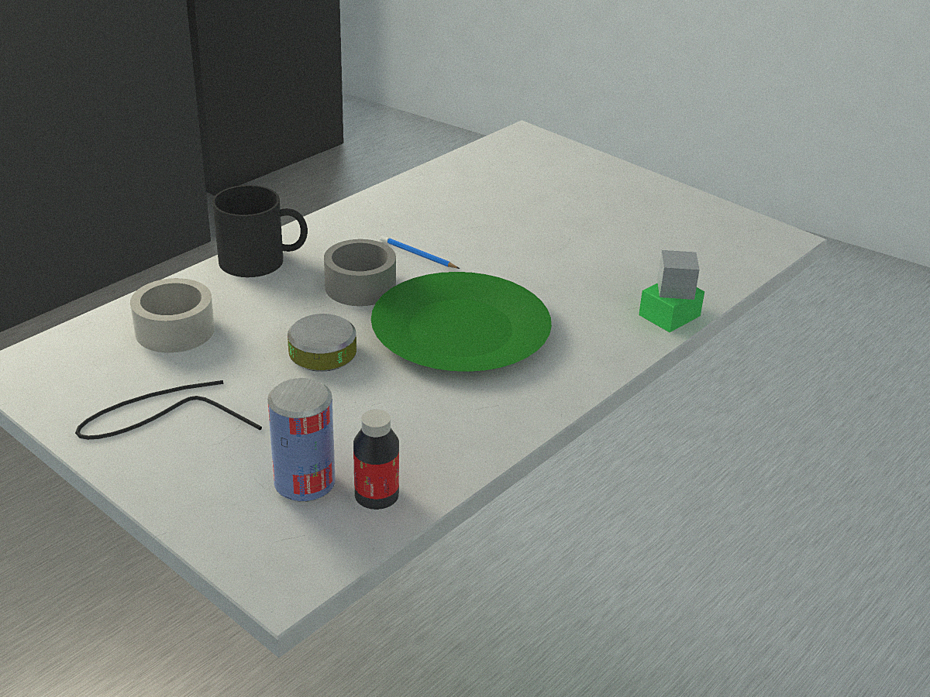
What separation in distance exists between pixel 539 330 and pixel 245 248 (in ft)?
1.377

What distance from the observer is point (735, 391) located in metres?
3.015

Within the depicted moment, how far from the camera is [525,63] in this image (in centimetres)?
401.4

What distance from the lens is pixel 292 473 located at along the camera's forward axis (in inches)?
48.11

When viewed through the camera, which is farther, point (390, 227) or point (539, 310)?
point (390, 227)

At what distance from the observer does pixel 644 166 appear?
3952 millimetres

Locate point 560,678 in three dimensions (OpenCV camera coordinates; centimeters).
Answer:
(18.3, 63.2, 223.6)

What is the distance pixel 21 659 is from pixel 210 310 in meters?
1.116

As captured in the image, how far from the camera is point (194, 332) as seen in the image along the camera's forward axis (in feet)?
4.801

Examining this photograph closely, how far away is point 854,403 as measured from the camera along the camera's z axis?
2.992m

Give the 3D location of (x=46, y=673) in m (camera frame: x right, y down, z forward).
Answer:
(-0.790, 0.613, 2.205)

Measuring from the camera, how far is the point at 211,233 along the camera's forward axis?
11.787 feet

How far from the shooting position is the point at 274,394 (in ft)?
3.942

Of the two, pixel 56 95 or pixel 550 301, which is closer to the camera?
pixel 550 301

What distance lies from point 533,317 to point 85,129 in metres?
1.939

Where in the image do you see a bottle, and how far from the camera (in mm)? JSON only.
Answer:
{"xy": [376, 461], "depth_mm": 1206}

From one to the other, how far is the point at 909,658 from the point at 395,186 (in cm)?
139.0

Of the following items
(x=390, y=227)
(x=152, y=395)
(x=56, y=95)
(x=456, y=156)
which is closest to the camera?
(x=152, y=395)
